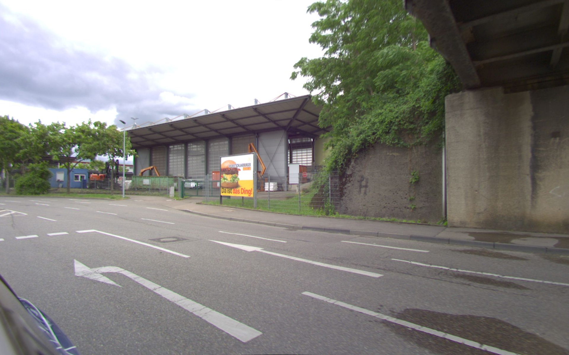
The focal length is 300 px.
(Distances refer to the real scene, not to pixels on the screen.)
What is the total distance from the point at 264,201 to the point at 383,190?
387 inches

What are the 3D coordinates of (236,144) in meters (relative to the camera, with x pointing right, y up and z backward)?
(-6.49, 4.56, -43.75)

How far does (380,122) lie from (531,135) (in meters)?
4.90

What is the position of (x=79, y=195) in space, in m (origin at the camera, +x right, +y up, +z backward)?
(-23.04, -2.12, -34.00)

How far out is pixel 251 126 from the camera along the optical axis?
39.6m

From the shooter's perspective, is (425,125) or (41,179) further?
(41,179)

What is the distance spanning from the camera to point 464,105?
9.64m

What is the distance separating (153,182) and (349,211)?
31.3m

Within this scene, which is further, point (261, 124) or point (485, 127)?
point (261, 124)

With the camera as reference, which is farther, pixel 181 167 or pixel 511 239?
pixel 181 167

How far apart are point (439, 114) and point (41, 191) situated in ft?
153

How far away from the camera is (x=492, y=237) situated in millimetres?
9183

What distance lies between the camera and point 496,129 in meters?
9.10

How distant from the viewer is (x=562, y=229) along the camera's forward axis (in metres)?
8.16

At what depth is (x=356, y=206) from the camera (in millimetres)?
12794

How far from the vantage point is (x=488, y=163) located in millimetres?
9227

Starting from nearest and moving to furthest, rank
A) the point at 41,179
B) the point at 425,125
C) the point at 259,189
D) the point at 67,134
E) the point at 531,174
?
the point at 531,174
the point at 425,125
the point at 259,189
the point at 67,134
the point at 41,179

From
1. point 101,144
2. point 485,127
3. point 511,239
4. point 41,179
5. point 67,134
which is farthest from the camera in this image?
point 41,179

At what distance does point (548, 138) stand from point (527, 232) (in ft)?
8.84

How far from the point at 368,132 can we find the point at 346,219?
11.9 feet

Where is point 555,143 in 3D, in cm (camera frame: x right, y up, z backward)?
(769, 90, -827)

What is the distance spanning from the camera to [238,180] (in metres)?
18.8

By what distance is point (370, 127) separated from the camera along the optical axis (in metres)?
12.3
